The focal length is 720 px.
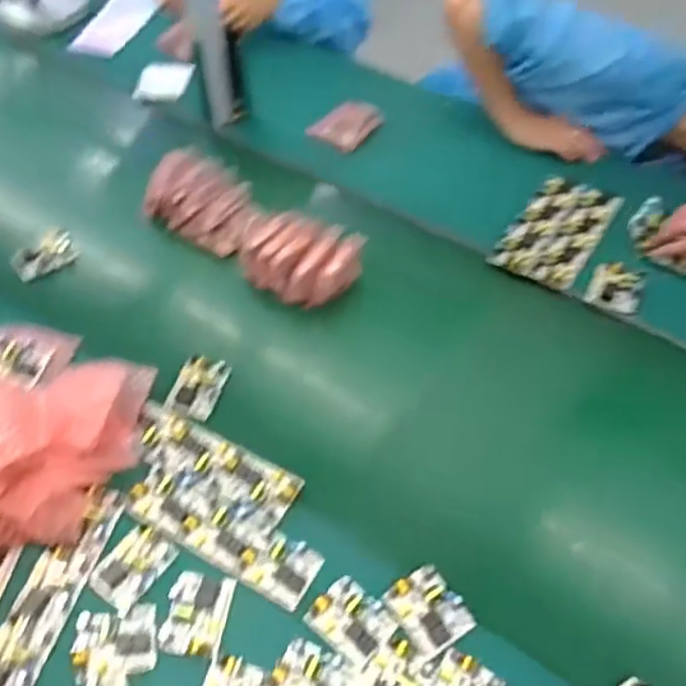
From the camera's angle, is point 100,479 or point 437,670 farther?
point 100,479

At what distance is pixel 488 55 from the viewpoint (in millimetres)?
1216

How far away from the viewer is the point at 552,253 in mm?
1109

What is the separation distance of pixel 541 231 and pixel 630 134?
11.25 inches

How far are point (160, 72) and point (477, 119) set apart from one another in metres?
0.640

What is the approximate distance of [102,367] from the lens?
3.009 feet

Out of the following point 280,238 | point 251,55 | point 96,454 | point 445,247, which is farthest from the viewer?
point 251,55

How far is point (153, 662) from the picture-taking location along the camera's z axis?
2.439 ft

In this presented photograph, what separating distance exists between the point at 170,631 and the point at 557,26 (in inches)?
41.02

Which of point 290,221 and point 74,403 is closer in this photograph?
point 74,403

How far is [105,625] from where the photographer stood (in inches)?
29.98

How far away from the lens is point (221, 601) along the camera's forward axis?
77.8 cm

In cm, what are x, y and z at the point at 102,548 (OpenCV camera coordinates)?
(-27.6, 23.6, 82.1)

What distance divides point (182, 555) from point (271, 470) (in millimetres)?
141

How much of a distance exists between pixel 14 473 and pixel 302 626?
0.371 metres

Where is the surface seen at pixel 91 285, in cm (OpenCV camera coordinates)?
(-41.8, -9.5, 118.9)

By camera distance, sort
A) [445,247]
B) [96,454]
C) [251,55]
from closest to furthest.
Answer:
[96,454]
[445,247]
[251,55]

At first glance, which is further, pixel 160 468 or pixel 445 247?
pixel 445 247

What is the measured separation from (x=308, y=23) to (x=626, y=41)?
0.674 m

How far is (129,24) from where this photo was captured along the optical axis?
5.099 feet

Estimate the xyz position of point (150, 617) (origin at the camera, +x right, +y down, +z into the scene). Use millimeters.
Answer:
(-208, 296, 769)

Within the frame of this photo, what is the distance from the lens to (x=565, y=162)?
4.204ft

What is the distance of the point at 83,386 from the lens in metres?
0.900
